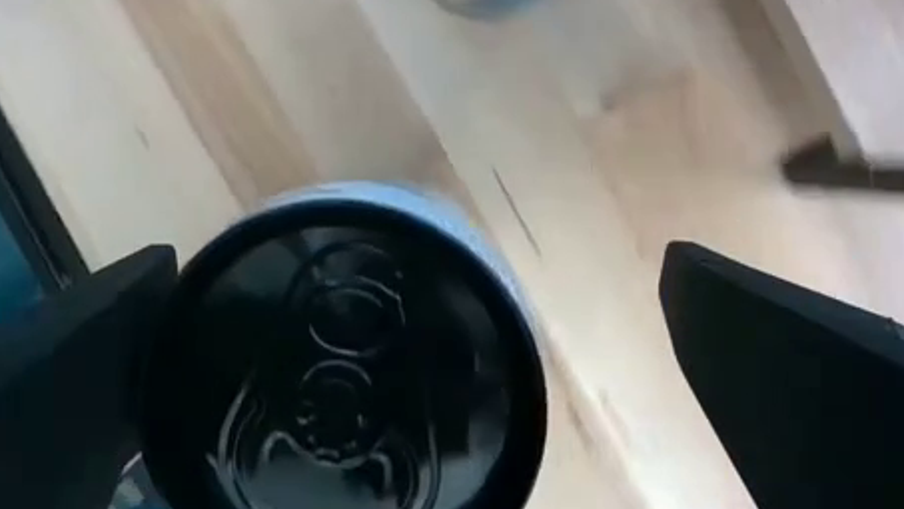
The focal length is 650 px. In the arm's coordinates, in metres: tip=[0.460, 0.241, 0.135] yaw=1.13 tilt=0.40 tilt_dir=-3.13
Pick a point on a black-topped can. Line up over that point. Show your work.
Black-topped can: pixel (344, 414)
Spot straight below the gripper: (433, 283)
Offset right in the image ≈ -0.010 m
Offset up in the image ≈ -0.015 m
Image right, in the arm's axes = (cos(yaw), sin(yaw)) = (cos(1.13), sin(1.13)) = (0.427, 0.904)
Image up, in the arm's axes = (-sin(yaw), cos(yaw)) = (-0.904, 0.427)
Move = offset right * image right + offset up * image up = -0.010 * (0.427, 0.904) + (-0.015) * (-0.904, 0.427) = (0.009, -0.015) m
New position = tip + move = (0.460, 0.241) + (0.009, -0.015) = (0.469, 0.226) m
Length of the move = sqrt(0.009^2 + (-0.015)^2) = 0.017 m
Already lined up (within 0.02 m)? 0.017 < 0.02, so yes
